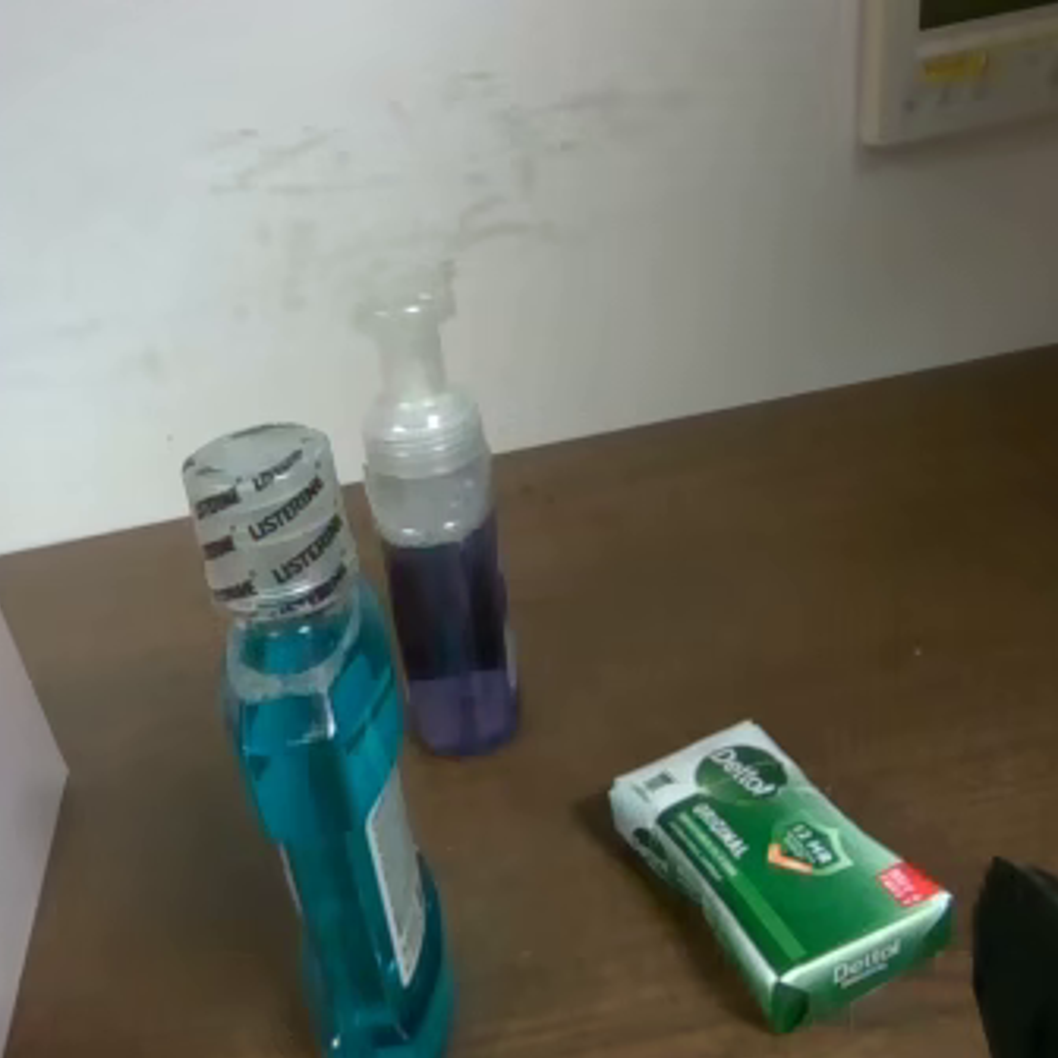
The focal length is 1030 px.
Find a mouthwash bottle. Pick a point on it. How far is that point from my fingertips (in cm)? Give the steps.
Where the fingertips would meet: pixel (398, 938), depth ≈ 9.5 cm
Mouthwash bottle: pixel (341, 826), depth ≈ 22.2 cm
Forward = object depth - fingertip depth = 22.2 - 9.5 = 12.7 cm
Right of the fingertips ≈ -1.3 cm
Down from the fingertips ≈ 2.2 cm
Total distance = √(forward² + right² + down²) = √(12.7² + (-1.3)² + 2.2²) = 13.0 cm
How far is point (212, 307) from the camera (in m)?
0.575
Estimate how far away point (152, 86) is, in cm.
52.0
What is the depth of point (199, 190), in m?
0.545
